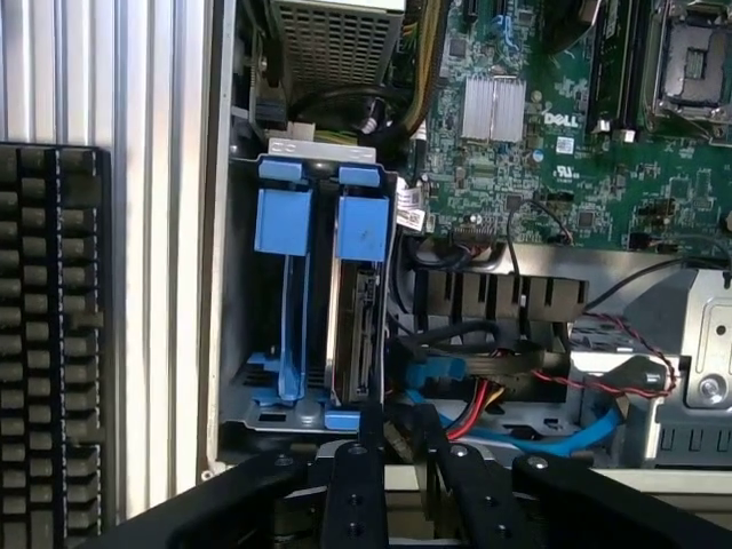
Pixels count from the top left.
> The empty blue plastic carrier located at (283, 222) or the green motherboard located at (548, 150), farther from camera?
The green motherboard
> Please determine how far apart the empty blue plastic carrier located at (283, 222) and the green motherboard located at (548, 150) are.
Approx. 23.7 centimeters
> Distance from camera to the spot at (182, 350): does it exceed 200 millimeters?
Yes
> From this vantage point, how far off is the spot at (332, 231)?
Approx. 22.1 centimeters
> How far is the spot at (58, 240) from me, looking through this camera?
Approx. 30.3 centimeters
